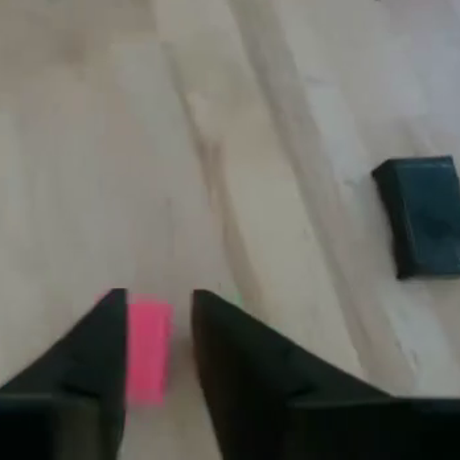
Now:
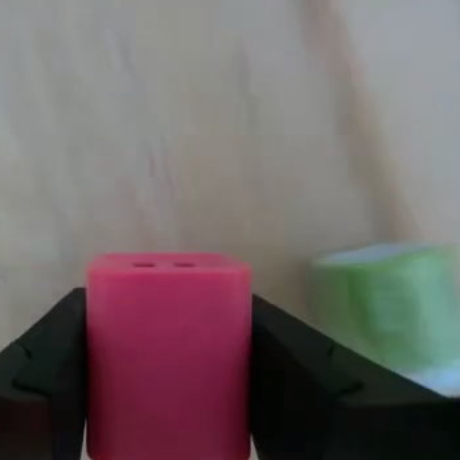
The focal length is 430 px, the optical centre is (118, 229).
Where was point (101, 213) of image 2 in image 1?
[67, 284]
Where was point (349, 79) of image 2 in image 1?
[225, 222]
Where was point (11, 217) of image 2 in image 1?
[10, 280]
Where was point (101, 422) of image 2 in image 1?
moved
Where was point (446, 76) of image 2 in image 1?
[280, 226]
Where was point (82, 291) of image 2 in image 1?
on the gripper
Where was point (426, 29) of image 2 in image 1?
[269, 200]
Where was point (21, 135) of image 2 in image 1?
[25, 231]
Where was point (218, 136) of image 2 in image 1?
[145, 246]
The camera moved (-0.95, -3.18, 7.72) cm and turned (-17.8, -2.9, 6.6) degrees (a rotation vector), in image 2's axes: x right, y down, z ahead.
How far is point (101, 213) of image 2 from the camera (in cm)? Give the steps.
Match in image 1: (67, 284)
Lens distortion: small
Without the rotation = (67, 284) rotated by (17.8, 2.9, -6.6) degrees = (88, 154)
Parallax in y = 154 - 213 = -59 px
Pixels from centre = 154 - 229 = -75 px
Depth = (focal length · move down - pixels from centre · move ahead) / parallax = (430 · (-3.18) - (-75) · 7.72) / (-59) = (-1367.4 - (-579)) / (-59) = -788.4 / (-59) = 13.4 cm
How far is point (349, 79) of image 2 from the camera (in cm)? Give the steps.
Match in image 1: (225, 222)
Lens distortion: small
Without the rotation = (225, 222) rotated by (17.8, 2.9, -6.6) degrees = (246, 67)
Parallax in x = 246 - 349 = -103 px
Pixels from centre = 246 - 118 = 128 px
Depth = (focal length · move right - pixels from centre · move ahead) / parallax = (430 · (-0.95) - 128 · 7.72) / (-103) = (-408.5 - 988.16) / (-103) = -1396.66 / (-103) = 13.6 cm
